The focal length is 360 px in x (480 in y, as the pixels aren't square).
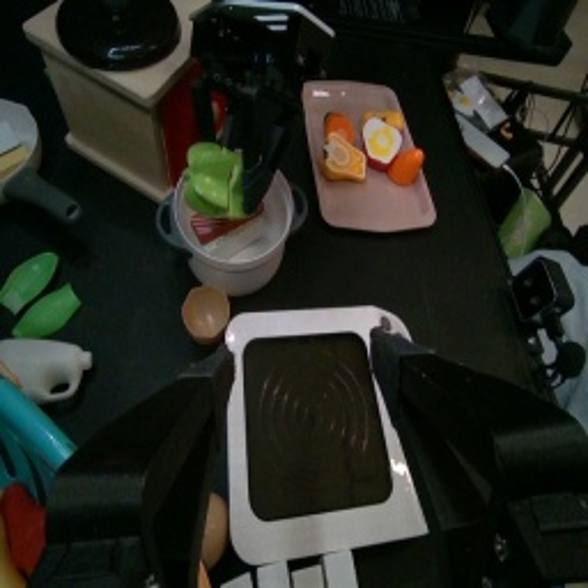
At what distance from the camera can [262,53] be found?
0.924 feet

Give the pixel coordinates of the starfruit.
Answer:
(219, 180)

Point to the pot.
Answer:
(237,249)

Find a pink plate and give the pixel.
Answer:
[375, 203]

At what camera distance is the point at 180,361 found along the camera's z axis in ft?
1.18

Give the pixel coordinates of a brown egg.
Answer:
(205, 311)
